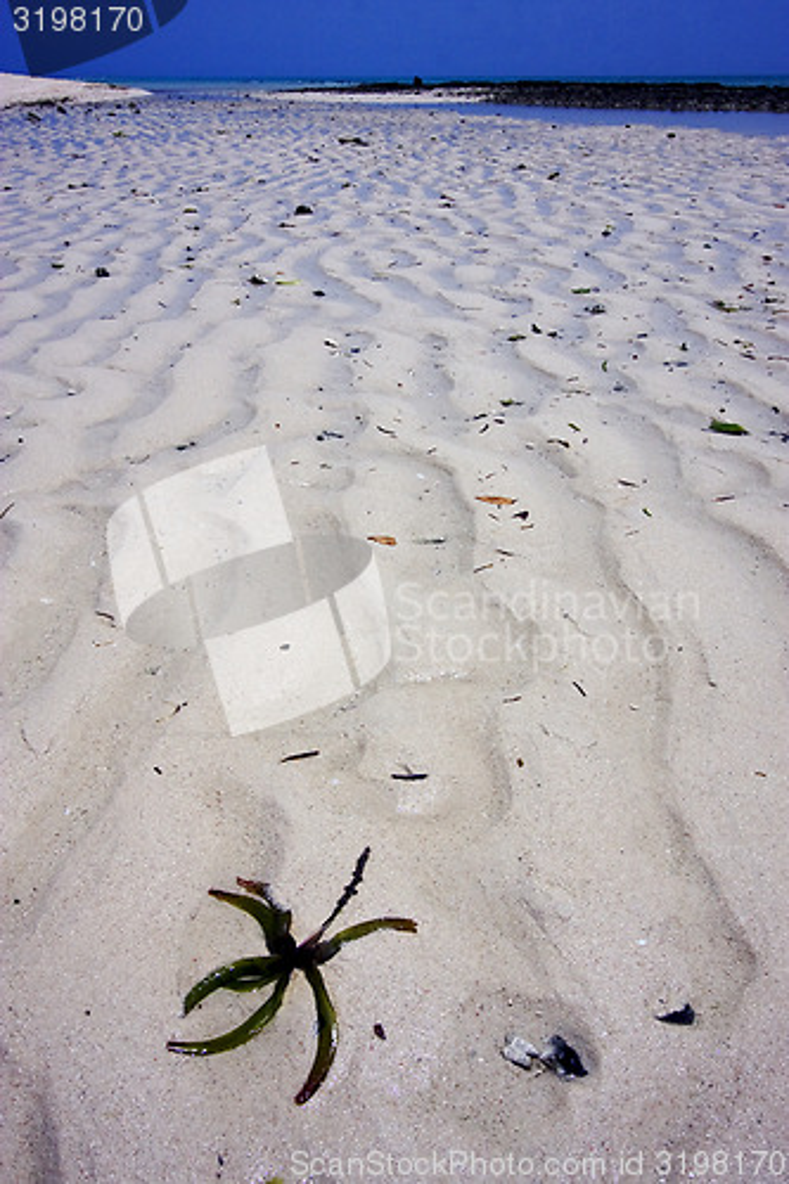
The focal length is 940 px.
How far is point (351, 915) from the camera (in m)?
0.712
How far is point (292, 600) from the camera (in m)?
0.975
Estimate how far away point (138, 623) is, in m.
0.944
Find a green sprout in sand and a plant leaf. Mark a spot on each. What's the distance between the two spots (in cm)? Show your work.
Green sprout in sand: at (283, 972), depth: about 67.8 cm
Plant leaf: at (323, 1036), depth: about 64.7 cm
Difference in the image plane: about 4.4 cm
Depth difference = 67.8 - 64.7 = 3.1 cm
Distance = sqrt(difference in the image plane^2 + depth difference^2) = sqrt(4.4^2 + 3.1^2) = 5.4 cm
